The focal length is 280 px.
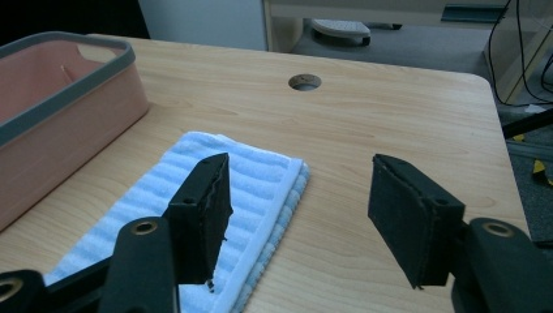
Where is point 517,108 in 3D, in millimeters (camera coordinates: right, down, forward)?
(1103, -216, 1286)

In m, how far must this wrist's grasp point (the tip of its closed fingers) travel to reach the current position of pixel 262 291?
0.140

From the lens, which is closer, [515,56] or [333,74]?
[333,74]

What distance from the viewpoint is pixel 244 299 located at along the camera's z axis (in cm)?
20.5

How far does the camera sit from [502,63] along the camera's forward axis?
1318 mm

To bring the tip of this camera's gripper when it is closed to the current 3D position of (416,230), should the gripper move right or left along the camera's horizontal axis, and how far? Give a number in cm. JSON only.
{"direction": "right", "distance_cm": 2.7}

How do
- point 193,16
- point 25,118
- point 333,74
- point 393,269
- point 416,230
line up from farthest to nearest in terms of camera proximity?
1. point 193,16
2. point 333,74
3. point 25,118
4. point 393,269
5. point 416,230

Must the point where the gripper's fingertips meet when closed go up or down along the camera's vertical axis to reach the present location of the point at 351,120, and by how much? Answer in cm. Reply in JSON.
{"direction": "up", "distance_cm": 5.0}

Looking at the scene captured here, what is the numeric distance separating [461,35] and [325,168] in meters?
1.995

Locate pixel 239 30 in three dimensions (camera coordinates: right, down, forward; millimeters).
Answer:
(-194, -664, 1496)

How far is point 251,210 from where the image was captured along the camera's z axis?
25.1 centimetres

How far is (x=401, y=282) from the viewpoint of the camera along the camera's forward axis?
0.688ft

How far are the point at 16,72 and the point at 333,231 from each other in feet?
1.541

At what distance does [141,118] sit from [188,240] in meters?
0.364

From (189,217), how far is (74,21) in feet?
5.011

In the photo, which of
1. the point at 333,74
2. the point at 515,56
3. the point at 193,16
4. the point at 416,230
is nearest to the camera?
the point at 416,230

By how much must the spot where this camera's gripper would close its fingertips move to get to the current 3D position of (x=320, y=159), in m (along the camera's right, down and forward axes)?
(0.039, -0.003, 0.194)

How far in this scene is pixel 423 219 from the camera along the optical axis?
2.74 inches

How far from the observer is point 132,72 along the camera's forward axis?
347 mm

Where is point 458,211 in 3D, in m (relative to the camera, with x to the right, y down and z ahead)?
(0.043, 0.013, 0.066)

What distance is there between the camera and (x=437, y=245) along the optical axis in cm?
6.9

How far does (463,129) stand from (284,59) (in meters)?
0.288

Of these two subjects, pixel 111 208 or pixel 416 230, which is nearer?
pixel 416 230

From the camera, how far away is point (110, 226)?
24.0 cm

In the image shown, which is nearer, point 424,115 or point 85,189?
point 85,189

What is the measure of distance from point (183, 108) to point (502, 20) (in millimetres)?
1284

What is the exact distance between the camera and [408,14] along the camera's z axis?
1.204m
